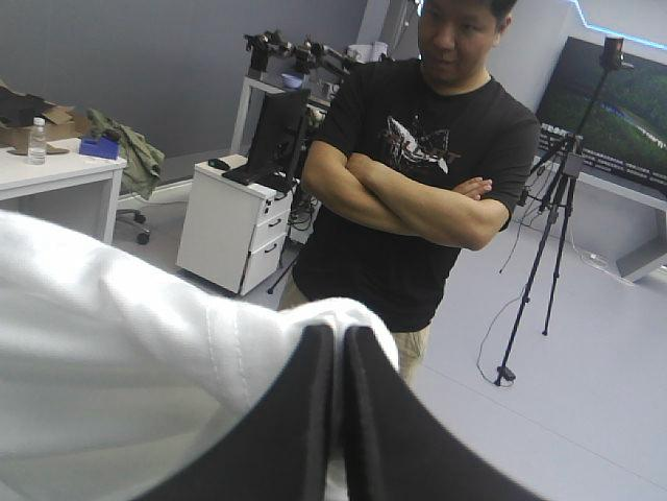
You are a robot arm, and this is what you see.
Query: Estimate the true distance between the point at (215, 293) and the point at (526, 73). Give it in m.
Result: 3.45
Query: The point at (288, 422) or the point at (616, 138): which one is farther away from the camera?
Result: point at (616, 138)
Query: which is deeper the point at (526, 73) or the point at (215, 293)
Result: point at (526, 73)
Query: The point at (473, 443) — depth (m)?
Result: 2.10
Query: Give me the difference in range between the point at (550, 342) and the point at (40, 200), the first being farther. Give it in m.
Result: 0.41
